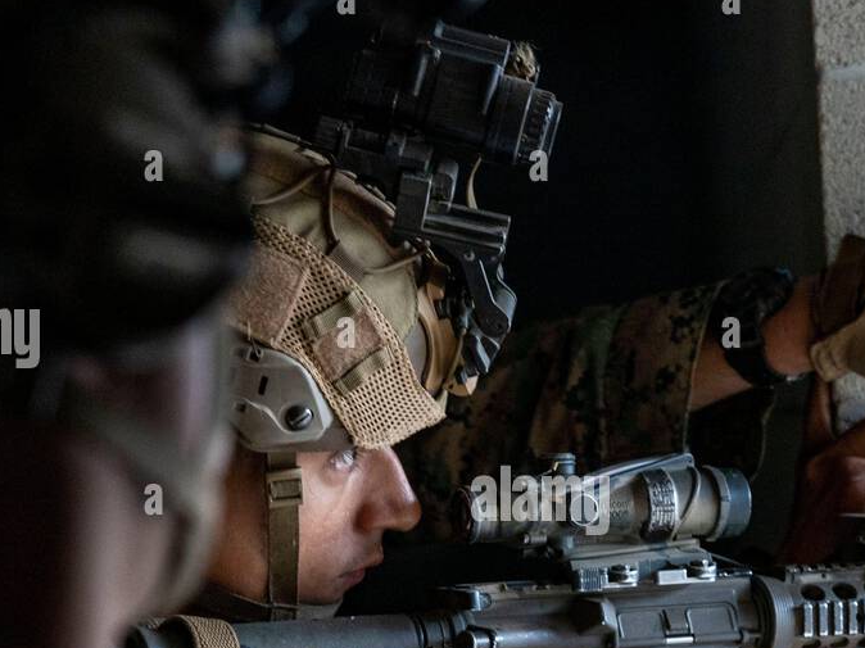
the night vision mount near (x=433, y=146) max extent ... 0.20 metres
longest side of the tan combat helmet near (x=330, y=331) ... 0.27 metres
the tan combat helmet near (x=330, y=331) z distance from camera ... 1.40 metres
